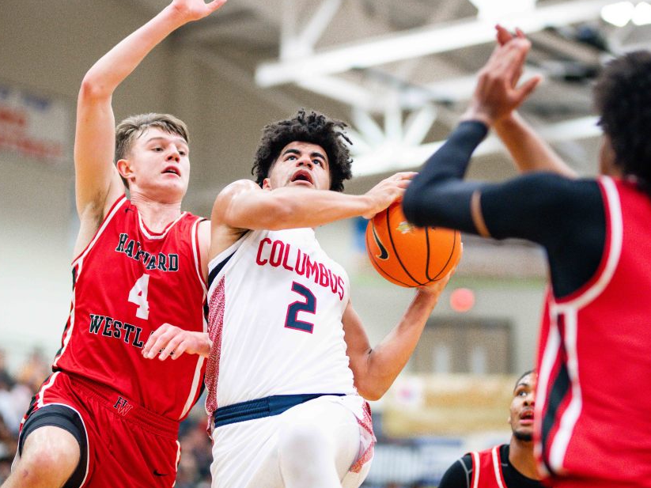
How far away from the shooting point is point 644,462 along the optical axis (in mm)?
2817

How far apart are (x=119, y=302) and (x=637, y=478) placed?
9.27 feet

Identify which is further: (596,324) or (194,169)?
(194,169)

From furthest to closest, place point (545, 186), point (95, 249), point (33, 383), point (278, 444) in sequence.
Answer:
point (33, 383) > point (95, 249) > point (278, 444) > point (545, 186)

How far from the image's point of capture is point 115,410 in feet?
16.2

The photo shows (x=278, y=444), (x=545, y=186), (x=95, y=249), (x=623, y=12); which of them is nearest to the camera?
(x=545, y=186)

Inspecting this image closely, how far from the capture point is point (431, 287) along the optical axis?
15.9ft

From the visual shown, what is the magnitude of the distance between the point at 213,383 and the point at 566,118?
20321 mm

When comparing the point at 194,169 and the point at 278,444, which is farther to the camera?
the point at 194,169

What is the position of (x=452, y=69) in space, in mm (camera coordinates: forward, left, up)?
(20152, -2252, 3111)

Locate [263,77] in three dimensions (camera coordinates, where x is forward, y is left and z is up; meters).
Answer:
(15.34, 0.85, 2.26)

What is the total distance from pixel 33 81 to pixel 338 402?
50.6 feet

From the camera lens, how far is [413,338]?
489 cm

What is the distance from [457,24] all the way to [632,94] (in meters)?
11.9

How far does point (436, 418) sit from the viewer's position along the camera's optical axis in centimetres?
2183

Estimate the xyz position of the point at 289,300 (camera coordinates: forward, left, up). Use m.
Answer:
(4.38, 0.14, -0.22)

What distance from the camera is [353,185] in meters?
23.1

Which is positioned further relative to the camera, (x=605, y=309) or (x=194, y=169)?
(x=194, y=169)

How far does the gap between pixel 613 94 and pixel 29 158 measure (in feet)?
53.9

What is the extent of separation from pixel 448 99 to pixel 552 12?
4735 millimetres

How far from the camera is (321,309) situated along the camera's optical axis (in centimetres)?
446

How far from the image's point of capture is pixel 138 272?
511 centimetres

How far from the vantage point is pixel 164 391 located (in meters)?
5.08
